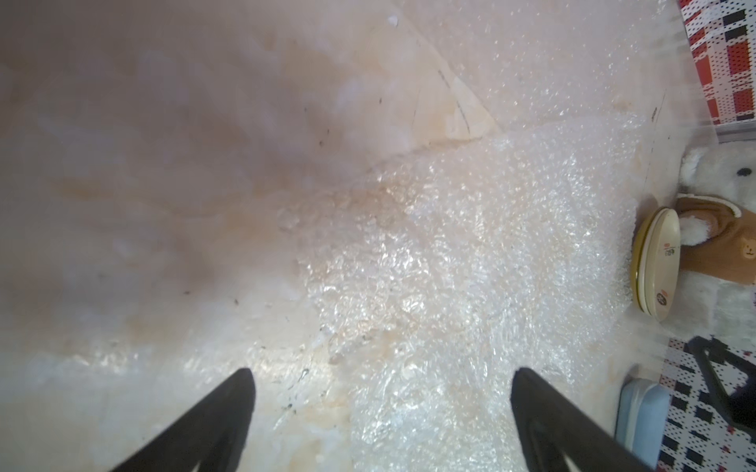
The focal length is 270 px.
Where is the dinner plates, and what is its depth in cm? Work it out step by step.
Position in the image: (656, 266)
Edge pixels: (650, 315), (660, 207)
Apparent size = sqrt((660 - 650)^2 + (315 - 207)^2) = 108 px
Physical size ≈ 14.5 cm
Distance from the camera = focal length * physical size / apparent size = 270 * 14.5 / 108 = 36.2 cm
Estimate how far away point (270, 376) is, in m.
0.14
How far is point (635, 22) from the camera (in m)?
0.31
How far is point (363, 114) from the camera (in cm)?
15.2
